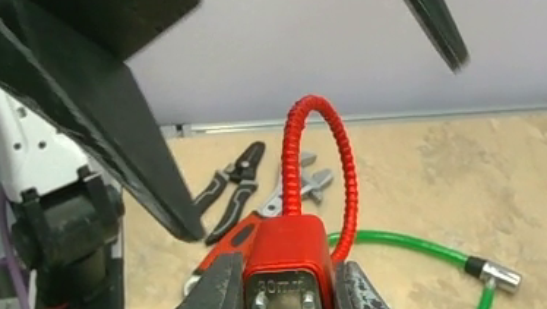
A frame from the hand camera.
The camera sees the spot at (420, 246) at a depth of 0.693 m.
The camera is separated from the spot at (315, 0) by 0.805 m.
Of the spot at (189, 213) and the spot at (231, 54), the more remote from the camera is the spot at (231, 54).
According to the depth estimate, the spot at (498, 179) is 0.793 m from the camera.
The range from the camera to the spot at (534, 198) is 0.772 m.
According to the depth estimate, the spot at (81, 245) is 0.534 m from the camera.
